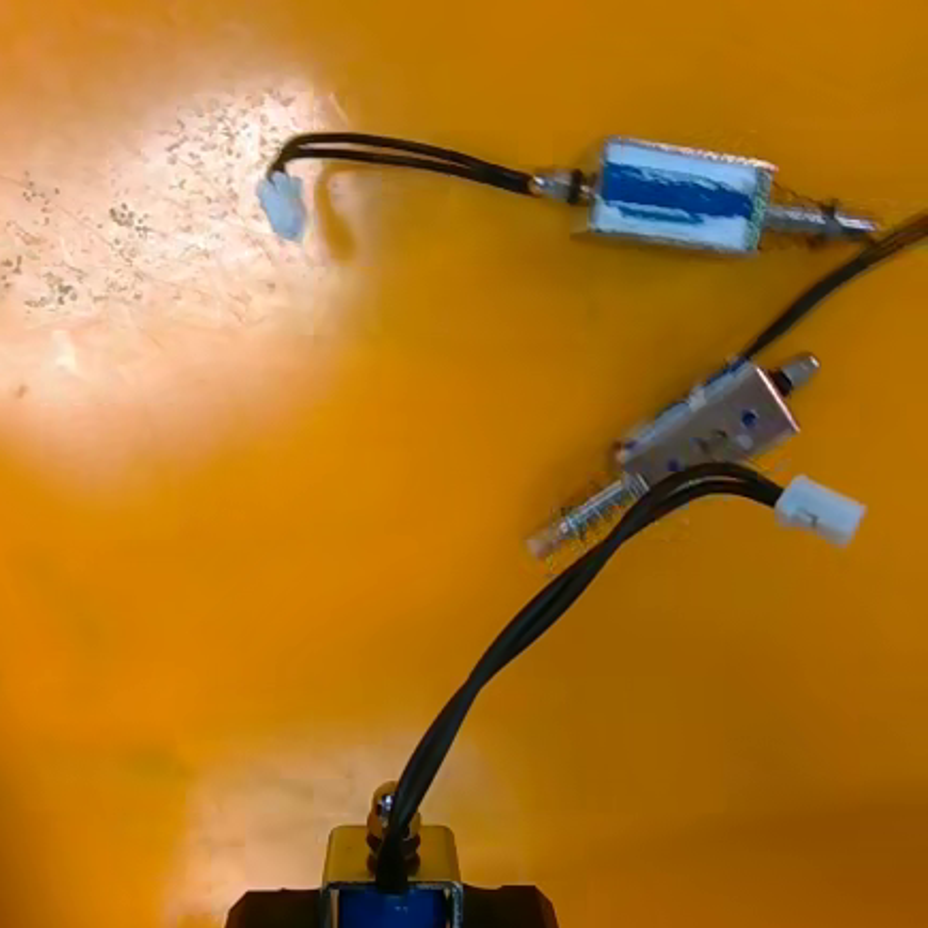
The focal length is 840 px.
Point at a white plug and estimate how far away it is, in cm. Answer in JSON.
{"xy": [282, 201], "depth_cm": 15.2}
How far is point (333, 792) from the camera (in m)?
0.189
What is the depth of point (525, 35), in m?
0.147
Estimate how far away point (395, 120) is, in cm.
15.1
